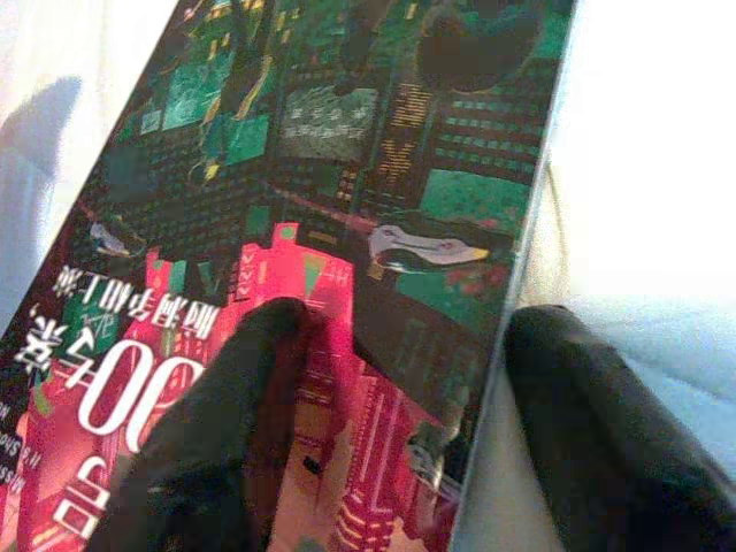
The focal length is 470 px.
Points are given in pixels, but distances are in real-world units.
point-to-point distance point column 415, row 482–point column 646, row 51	9.7 cm.
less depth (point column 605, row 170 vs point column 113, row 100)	Point column 605, row 170.
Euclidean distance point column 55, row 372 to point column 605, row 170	14.1 cm.
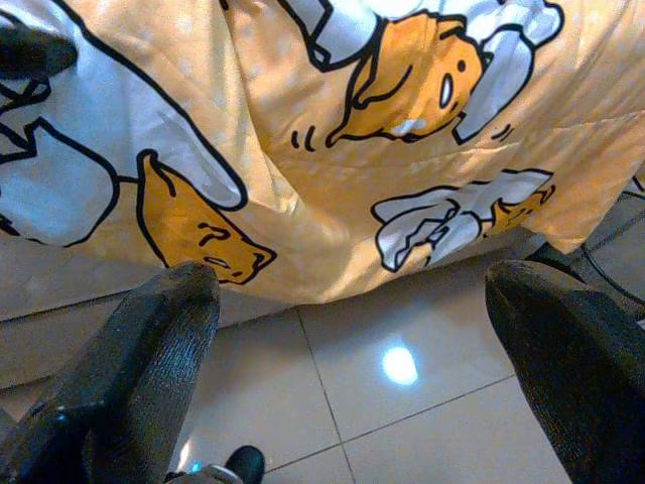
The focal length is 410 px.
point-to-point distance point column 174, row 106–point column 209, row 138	3.2 cm.
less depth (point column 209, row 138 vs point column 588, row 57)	Point column 209, row 138.
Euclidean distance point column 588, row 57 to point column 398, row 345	57.3 cm.
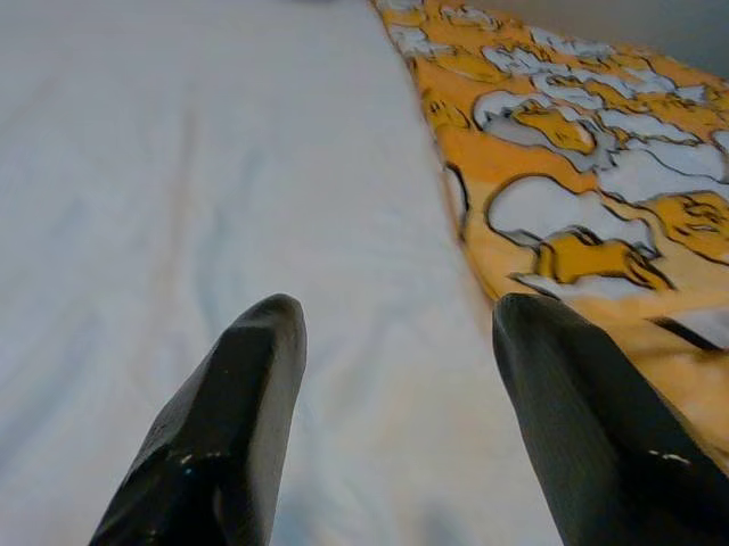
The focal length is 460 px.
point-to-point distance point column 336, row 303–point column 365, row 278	3.0 cm.
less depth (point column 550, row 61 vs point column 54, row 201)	Point column 54, row 201.
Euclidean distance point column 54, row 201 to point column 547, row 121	49.8 cm.
